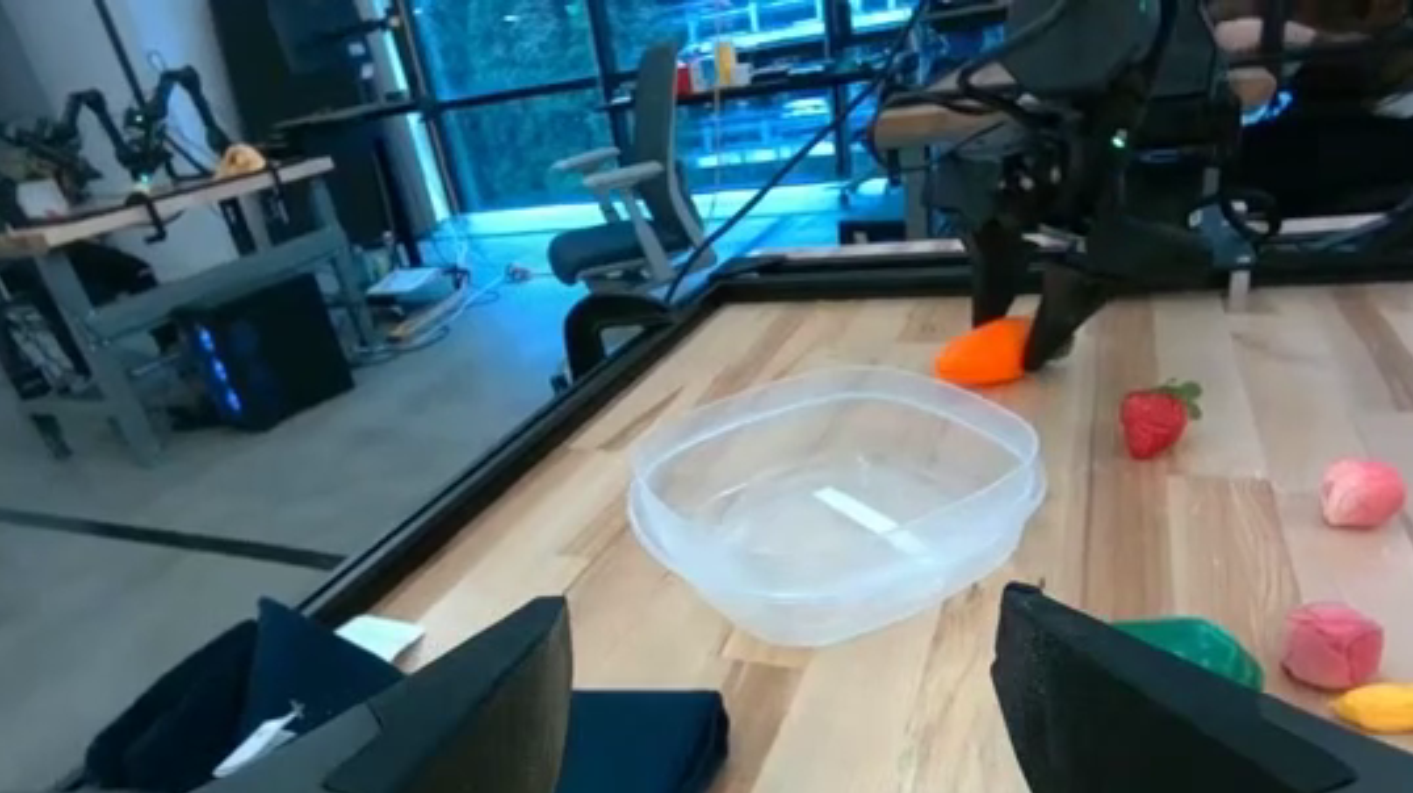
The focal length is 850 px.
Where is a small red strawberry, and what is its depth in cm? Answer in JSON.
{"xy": [1156, 410], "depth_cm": 42.7}
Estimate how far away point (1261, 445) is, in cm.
42.6
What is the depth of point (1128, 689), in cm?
7.7
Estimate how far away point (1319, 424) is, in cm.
43.6
